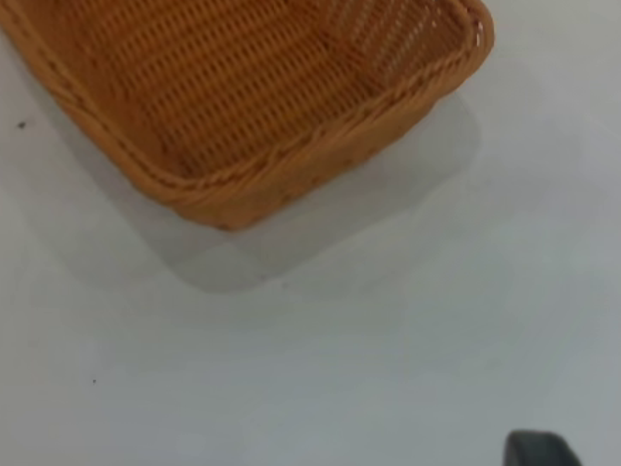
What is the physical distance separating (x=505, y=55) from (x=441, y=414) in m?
0.237

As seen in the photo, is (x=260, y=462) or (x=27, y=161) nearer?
(x=260, y=462)

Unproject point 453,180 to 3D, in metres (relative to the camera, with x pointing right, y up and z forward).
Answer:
(0.083, 0.031, 0.501)

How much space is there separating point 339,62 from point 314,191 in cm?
9.2

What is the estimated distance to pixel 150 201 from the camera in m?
0.498

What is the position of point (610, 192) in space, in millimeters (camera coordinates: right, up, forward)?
(171, 23, 495)

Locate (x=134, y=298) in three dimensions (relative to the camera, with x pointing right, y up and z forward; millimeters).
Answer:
(-96, -36, 468)

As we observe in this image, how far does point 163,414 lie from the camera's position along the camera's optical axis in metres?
0.435

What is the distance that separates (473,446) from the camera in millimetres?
425

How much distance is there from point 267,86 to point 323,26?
57 mm

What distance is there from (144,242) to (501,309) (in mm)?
201

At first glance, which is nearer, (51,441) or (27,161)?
(51,441)

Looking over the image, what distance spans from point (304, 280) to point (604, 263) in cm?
16.5

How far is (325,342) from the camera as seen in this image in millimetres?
453

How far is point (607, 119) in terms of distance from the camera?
0.519 metres

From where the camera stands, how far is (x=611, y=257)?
18.68 inches

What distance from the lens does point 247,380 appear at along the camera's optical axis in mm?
443

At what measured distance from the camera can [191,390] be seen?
44.1cm

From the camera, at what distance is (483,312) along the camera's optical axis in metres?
0.460

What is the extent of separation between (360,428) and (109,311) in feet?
0.491
